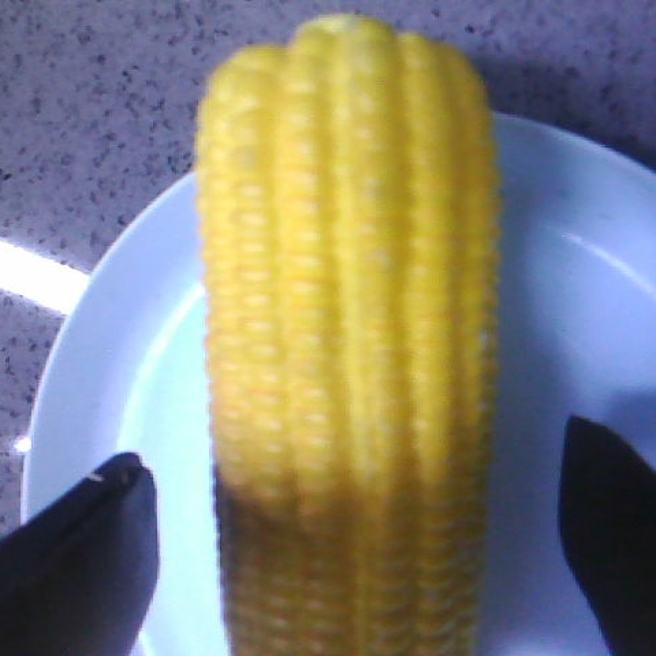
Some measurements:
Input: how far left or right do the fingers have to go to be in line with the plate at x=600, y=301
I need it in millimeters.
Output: 48 mm right
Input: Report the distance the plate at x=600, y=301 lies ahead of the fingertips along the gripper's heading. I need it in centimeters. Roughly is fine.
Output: 3 cm
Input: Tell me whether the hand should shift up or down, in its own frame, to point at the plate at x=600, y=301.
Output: up
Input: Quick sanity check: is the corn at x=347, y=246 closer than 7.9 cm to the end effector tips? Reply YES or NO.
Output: YES
